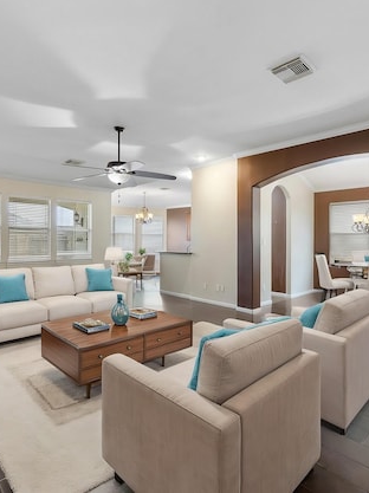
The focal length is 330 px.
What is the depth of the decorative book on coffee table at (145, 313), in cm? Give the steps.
Endpoints: (129, 313), (157, 315)
Physical size ≈ 30.1 cm
Size in the image = √((157 − 129)² + (315 − 313)²) = 28 px
Depth = focal length × physical size ÷ size in the image = 330 × 30.1 ÷ 28 = 354.8 cm
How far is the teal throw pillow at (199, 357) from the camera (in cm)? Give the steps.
Endpoints: (232, 328), (188, 387)
Physical size ≈ 37.1 cm
Size in the image = √((232 − 188)² + (387 − 328)²) = 74 px
Depth = focal length × physical size ÷ size in the image = 330 × 37.1 ÷ 74 = 165.4 cm
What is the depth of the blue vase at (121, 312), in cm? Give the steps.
Endpoints: (120, 293), (120, 326)
Physical size ≈ 31.5 cm
Size in the image = 326 − 293 = 33 px
Depth = focal length × physical size ÷ size in the image = 330 × 31.5 ÷ 33 = 315.0 cm
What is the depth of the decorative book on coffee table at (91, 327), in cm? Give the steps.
Endpoints: (72, 326), (110, 326)
Physical size ≈ 35.3 cm
Size in the image = 110 − 72 = 38 px
Depth = focal length × physical size ÷ size in the image = 330 × 35.3 ÷ 38 = 306.6 cm
